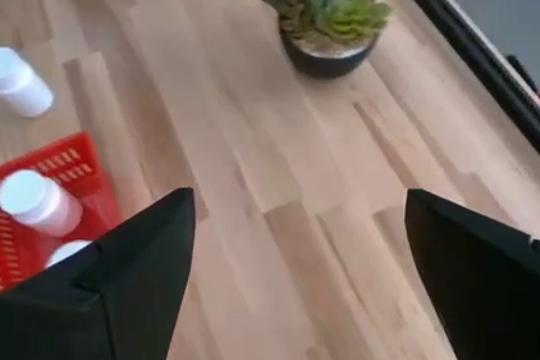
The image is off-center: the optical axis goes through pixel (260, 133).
**Roughly where is the small spiky green potted plant relative to the camera, in cm? Use x forward, y left, z up for the axes and give x, y, z.**
[39.3, -6.2, 11.2]

